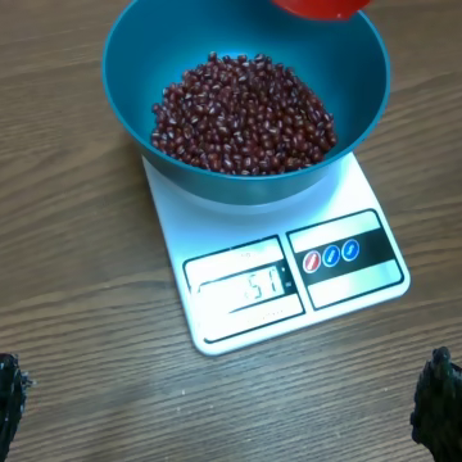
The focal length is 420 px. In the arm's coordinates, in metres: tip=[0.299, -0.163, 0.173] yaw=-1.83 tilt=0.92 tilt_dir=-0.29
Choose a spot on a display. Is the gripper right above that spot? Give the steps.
Display: pixel (248, 289)
Where the gripper would land: (212, 416)
Gap right in the picture ≈ 0.021 m
Gap up in the picture ≈ 0.075 m
Picture right, in the arm's axes = (cos(yaw), sin(yaw)) = (cos(-1.83), sin(-1.83)) = (-0.256, -0.967)
Picture up, in the arm's axes = (-sin(yaw), cos(yaw)) = (0.967, -0.256)
Move = gap right × picture right + gap up × picture up = 0.021 × (-0.256, -0.967) + 0.075 × (0.967, -0.256) = (0.067, -0.040) m
Goal = tip + move = (0.299, -0.163) + (0.067, -0.040) = (0.366, -0.203) m
Distance to move = √(0.067² + (-0.040)²) = 0.078 m
Lined up (within 0.02 m)? 0.078 ≥ 0.02, so no
